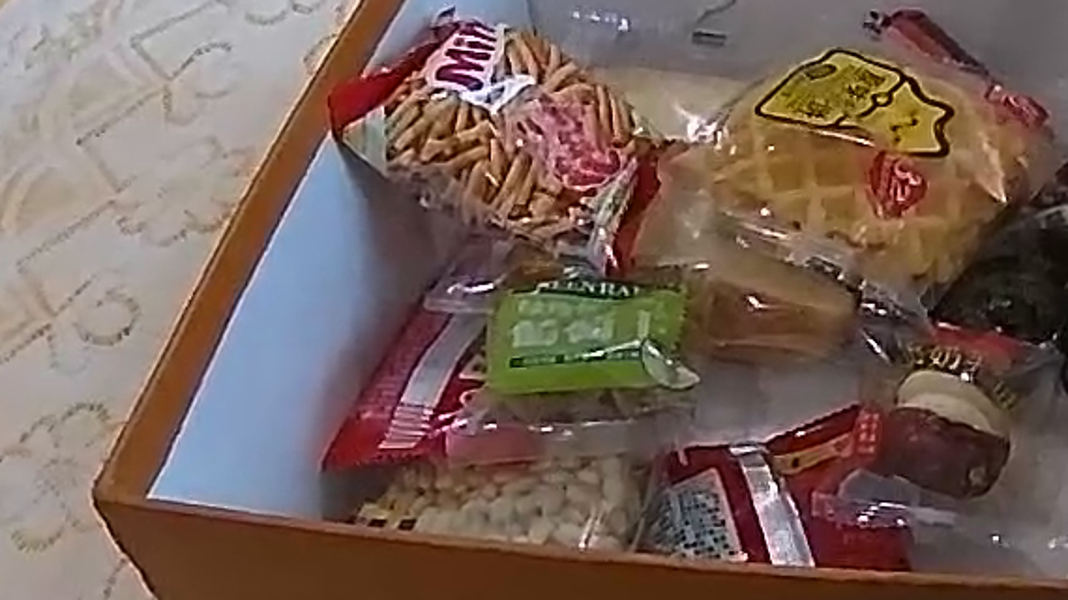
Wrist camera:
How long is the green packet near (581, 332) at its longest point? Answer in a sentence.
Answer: The true length of the green packet near (581, 332), not its pixel size, is 50 mm.
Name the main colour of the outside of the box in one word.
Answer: Orange
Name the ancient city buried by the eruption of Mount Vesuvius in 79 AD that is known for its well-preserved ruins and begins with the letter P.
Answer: Pompeii
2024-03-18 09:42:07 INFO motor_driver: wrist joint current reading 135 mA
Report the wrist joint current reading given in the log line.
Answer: 135 mA
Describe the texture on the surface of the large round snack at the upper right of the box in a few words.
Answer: Waffle-like grid
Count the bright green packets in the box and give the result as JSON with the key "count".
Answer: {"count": 1}
